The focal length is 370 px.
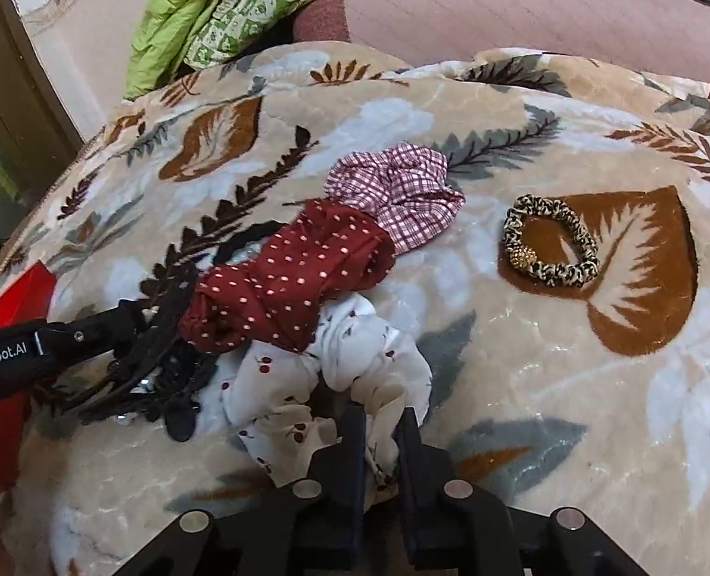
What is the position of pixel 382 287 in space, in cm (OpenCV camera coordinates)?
(1.4, 0.0, 18.5)

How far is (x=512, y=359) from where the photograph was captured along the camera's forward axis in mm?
136

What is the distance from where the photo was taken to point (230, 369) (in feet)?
0.57

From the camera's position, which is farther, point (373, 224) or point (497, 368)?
point (373, 224)

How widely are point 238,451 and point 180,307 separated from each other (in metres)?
0.08

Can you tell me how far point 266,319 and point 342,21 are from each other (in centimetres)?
45.0

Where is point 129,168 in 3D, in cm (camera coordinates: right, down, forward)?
(-30.7, -16.9, 41.2)

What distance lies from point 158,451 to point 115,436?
37mm

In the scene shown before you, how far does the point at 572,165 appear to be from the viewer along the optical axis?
8.50 inches

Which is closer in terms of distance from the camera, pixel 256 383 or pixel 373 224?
pixel 256 383

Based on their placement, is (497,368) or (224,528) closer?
(224,528)

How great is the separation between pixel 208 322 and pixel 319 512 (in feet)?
0.30

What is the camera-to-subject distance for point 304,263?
146 mm

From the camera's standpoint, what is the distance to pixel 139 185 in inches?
14.73

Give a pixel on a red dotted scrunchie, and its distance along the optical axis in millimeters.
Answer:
[287, 285], 137 millimeters

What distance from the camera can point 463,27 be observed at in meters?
0.35

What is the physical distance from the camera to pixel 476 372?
136 millimetres

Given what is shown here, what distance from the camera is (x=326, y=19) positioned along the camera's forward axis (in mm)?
399

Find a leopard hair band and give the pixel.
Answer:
(552, 241)

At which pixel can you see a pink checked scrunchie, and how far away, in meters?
(400, 190), 0.192 meters
